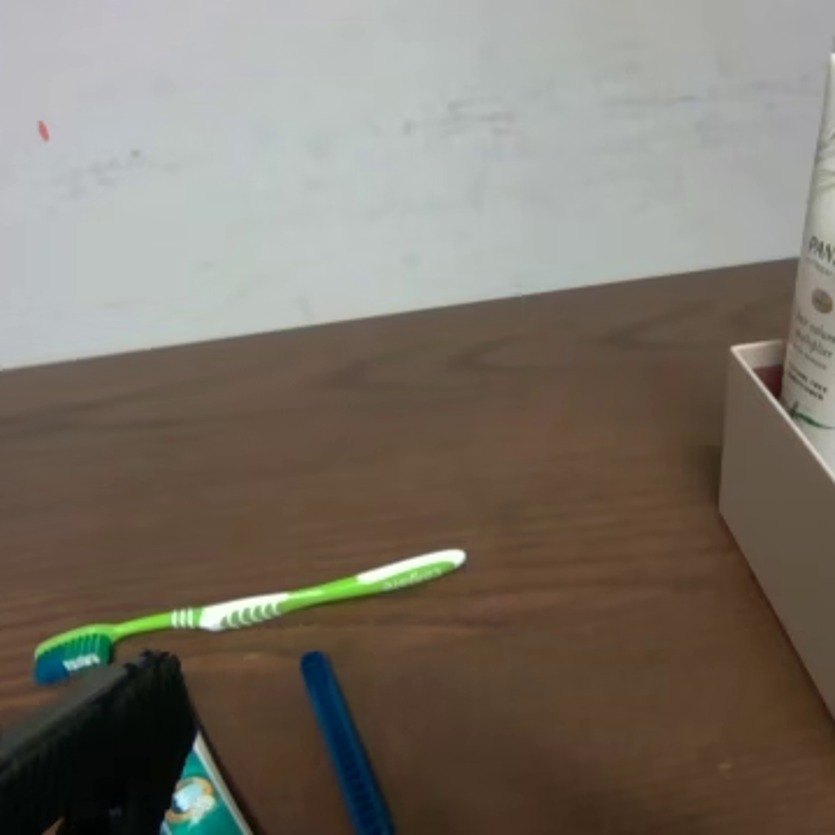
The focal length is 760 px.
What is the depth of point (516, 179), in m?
0.573
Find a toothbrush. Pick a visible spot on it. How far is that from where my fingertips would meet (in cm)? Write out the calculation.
Where the fingertips would meet: at (521, 686), depth ≈ 9.5 cm
Toothbrush: at (75, 650), depth ≈ 31.4 cm
Ahead = object depth - fingertip depth = 31.4 - 9.5 = 21.9 cm
Right of the fingertips ≈ -18.9 cm
Down from the fingertips ≈ 6.3 cm
Straight-line distance = √(ahead² + right² + down²) = √(21.9² + (-18.9)² + 6.3²) = 29.6 cm
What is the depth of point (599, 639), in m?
0.313
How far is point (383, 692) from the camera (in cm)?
29.8
